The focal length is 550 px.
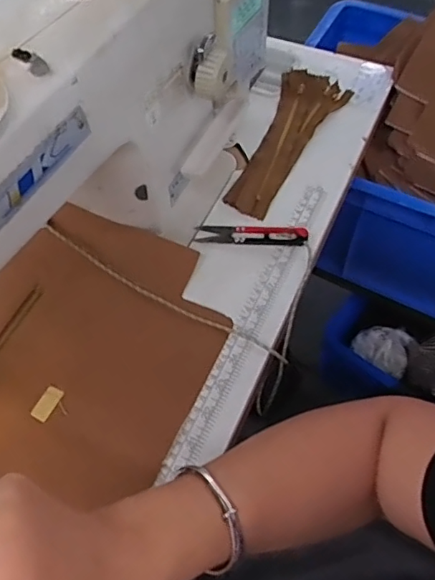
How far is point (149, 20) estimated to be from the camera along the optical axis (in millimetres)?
377

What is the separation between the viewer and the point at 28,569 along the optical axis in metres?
0.230

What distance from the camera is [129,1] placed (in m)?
0.360

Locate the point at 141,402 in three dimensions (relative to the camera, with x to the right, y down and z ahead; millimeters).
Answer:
(-61, 89, 437)

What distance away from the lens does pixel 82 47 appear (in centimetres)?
33.3

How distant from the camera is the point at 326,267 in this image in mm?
792

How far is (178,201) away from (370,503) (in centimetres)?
30.7

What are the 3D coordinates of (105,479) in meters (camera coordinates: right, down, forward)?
(-0.081, 0.137, 0.402)

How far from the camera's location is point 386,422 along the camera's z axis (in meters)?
0.370

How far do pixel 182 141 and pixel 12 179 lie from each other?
8.77 inches

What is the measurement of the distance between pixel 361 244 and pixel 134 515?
0.510 m

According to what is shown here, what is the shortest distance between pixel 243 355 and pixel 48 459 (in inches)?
6.73

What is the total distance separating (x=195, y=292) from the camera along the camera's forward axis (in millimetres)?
484

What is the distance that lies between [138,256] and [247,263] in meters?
0.099

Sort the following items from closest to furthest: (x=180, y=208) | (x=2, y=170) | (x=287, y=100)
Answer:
(x=2, y=170) < (x=180, y=208) < (x=287, y=100)

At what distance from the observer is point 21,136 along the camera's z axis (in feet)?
1.000

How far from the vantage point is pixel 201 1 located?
1.387 feet

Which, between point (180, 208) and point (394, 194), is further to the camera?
point (394, 194)

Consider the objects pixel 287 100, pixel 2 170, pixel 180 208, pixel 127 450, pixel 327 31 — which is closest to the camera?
pixel 2 170

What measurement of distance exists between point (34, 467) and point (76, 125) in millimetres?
247

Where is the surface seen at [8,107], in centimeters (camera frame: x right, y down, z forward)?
(-11.8, -10.3, 29.9)

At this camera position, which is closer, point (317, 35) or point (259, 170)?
point (259, 170)

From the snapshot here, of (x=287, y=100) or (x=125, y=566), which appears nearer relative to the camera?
(x=125, y=566)
